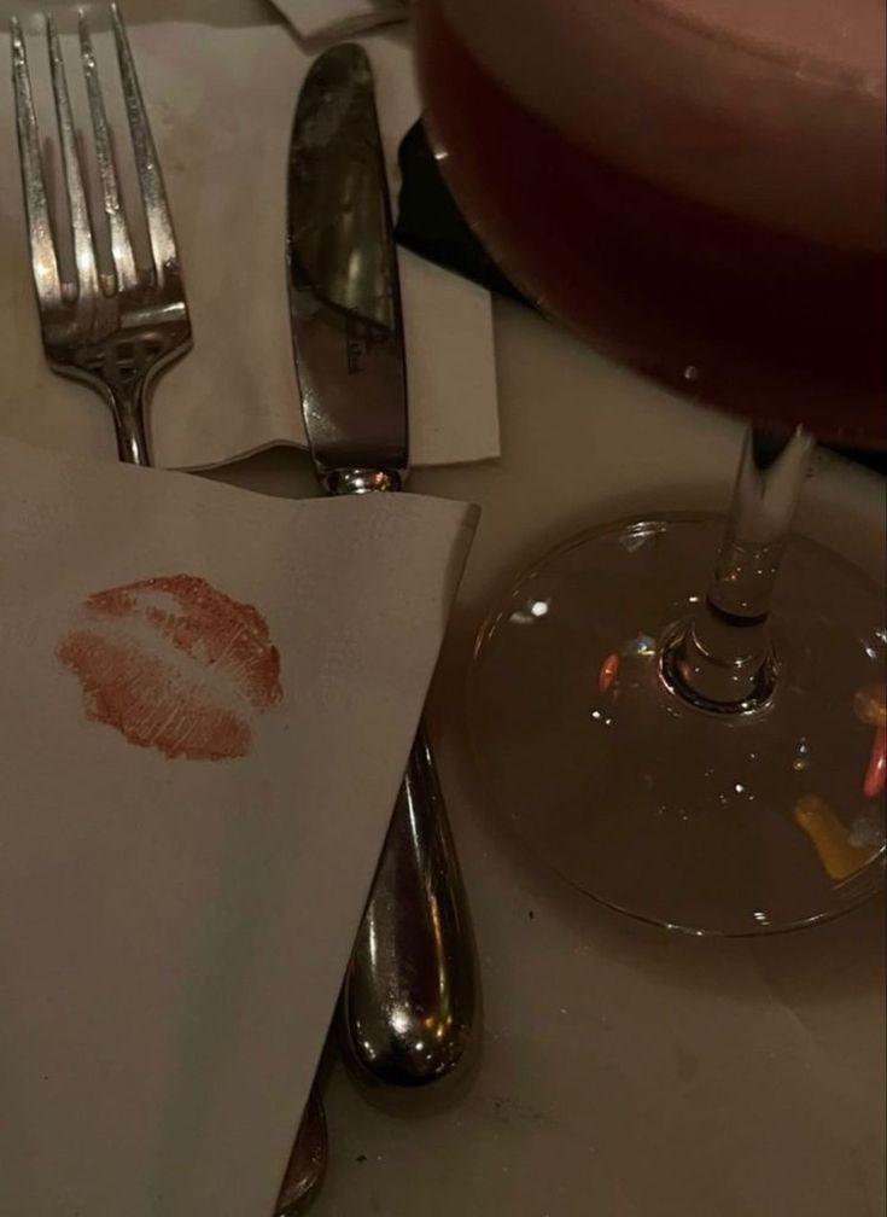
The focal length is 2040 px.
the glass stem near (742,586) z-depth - 40.1 cm
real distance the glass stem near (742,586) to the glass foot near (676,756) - 3.9 cm
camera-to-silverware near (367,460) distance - 40.4 cm
